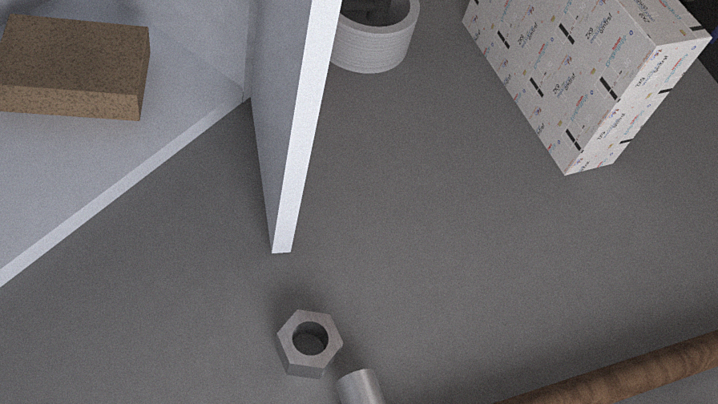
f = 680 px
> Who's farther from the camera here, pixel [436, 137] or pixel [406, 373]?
pixel [436, 137]
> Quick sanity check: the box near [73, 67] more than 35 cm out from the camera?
yes
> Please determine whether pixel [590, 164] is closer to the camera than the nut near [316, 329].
no
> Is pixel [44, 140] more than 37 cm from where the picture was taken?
yes
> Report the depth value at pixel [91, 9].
58.5 cm
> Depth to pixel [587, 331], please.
51.3 cm
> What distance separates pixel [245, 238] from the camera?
50.4 cm
